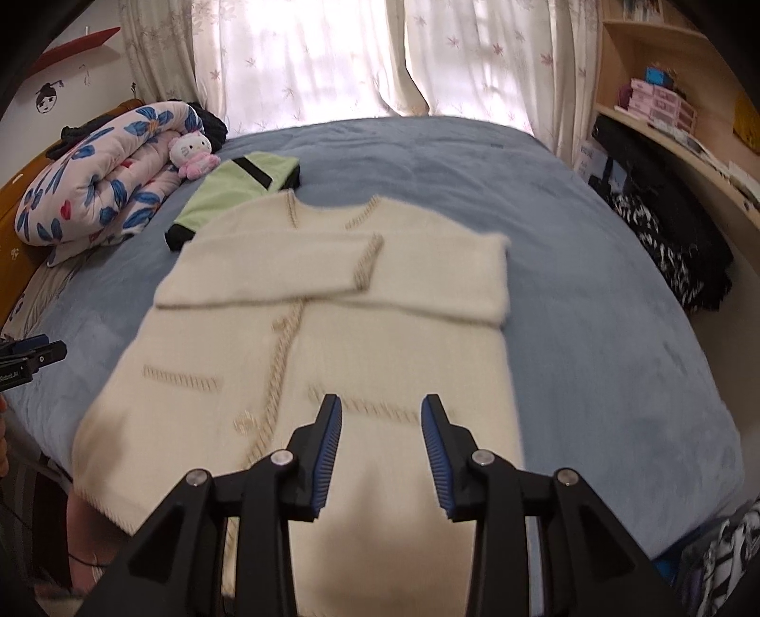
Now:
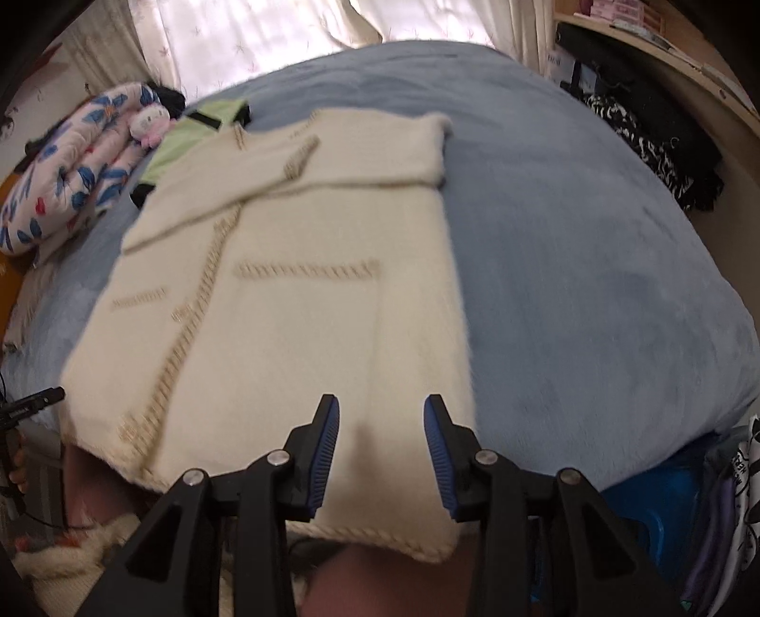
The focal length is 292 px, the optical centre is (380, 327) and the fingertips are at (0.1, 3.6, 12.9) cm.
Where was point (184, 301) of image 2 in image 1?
[247, 410]
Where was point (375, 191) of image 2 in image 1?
[444, 323]
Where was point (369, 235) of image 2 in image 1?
[444, 381]
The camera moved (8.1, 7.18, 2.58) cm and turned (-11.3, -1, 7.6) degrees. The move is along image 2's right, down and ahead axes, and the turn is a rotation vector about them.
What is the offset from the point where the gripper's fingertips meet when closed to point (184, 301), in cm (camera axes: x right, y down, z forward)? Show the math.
Match in image 1: (247, 410)
Lens distortion: too large to triangulate
Depth ≈ 25.0 cm
Right of the camera ≈ -20.3 cm
Down from the camera ≈ -2.6 cm
Offset = (right, down, depth) − fingertips = (-20.3, -2.6, 25.0) − (0.1, 3.6, 12.9) = (-20.4, -6.2, 12.1) cm
Is that point where the fingertips would close? no
